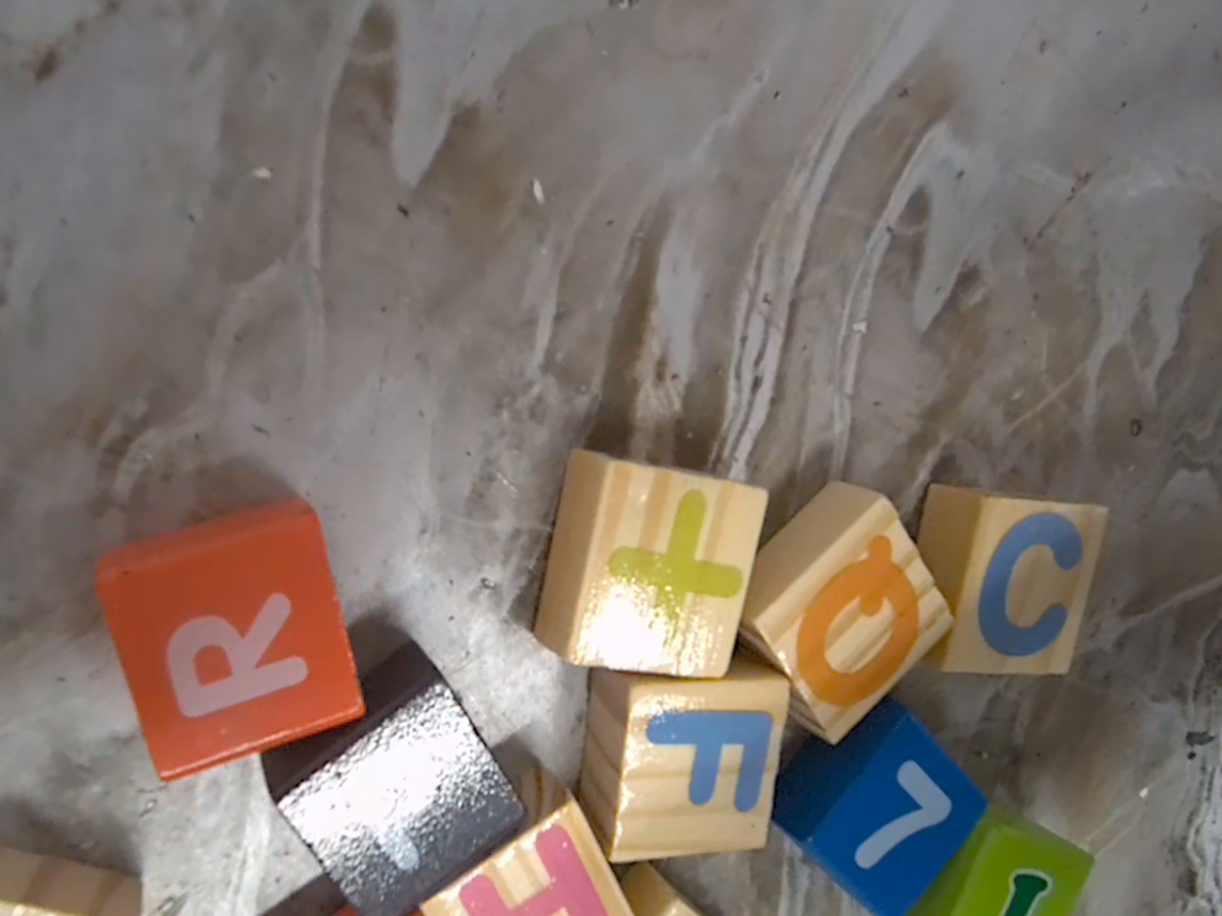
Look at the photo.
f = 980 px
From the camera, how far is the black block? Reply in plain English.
Estimated at 14.7 cm.

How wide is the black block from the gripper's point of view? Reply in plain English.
About 2.9 cm.

